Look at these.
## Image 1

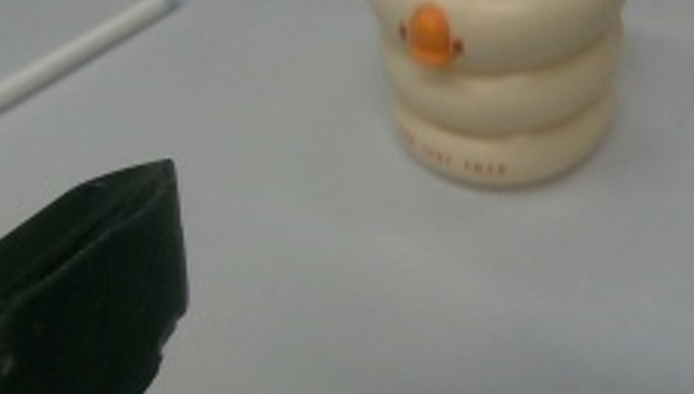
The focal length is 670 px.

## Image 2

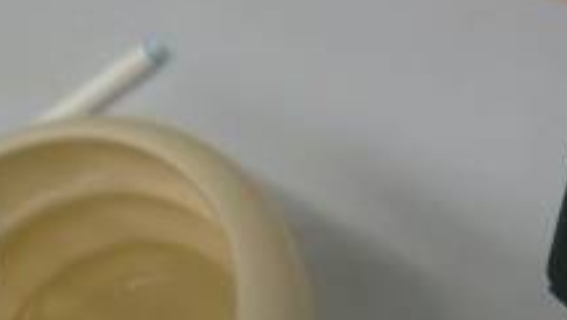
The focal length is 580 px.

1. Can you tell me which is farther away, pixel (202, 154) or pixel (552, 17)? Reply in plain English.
It's pixel (552, 17).
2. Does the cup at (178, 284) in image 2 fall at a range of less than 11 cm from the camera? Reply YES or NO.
NO
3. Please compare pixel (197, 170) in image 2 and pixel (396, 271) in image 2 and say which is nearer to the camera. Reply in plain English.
Going with pixel (197, 170) in image 2.
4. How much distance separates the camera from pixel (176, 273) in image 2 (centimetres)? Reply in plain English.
Maybe 20.3 cm.
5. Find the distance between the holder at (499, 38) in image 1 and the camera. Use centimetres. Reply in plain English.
It's about 21.9 cm away.
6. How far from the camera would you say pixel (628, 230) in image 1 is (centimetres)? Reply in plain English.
26.0 cm or so.
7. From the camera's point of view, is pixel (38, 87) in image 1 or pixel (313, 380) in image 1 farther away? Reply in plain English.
That would be pixel (38, 87) in image 1.
